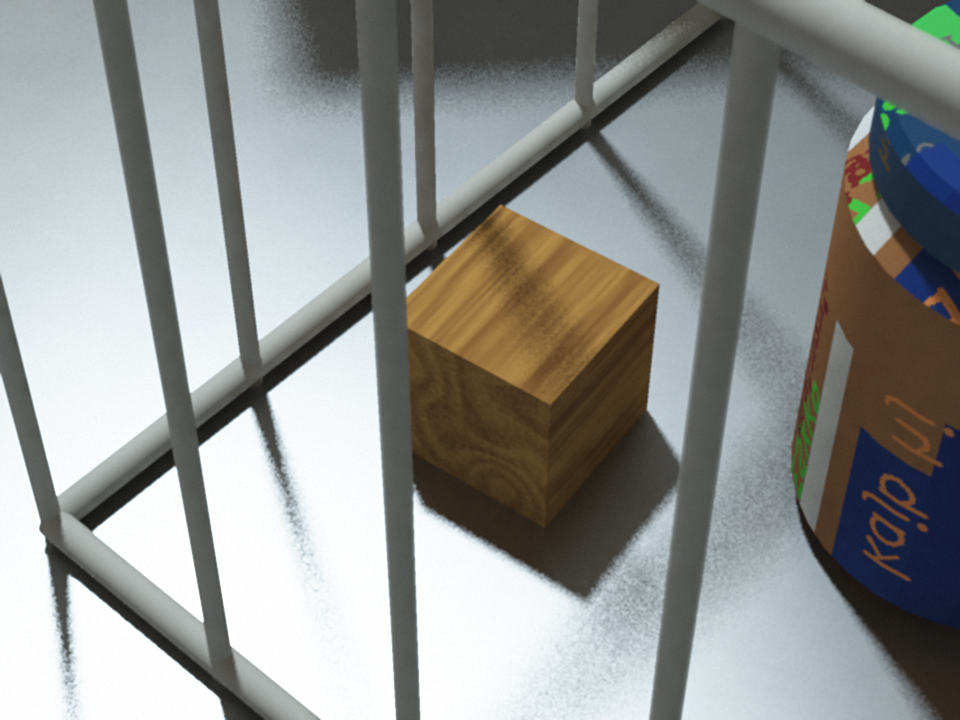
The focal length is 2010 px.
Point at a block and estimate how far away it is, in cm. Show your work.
Position in the image: (527, 362)
Edges: (456, 477), (586, 247)
Size in pixels = sqrt((586 - 456)**2 + (477 - 247)**2) = 264 px
Actual size ~ 5.2 cm
Distance from the camera = focal length * actual size / size in pixels = 2010 * 5.2 / 264 = 39.6 cm
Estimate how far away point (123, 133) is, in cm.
26.6
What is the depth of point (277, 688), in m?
0.36
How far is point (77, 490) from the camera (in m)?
0.39
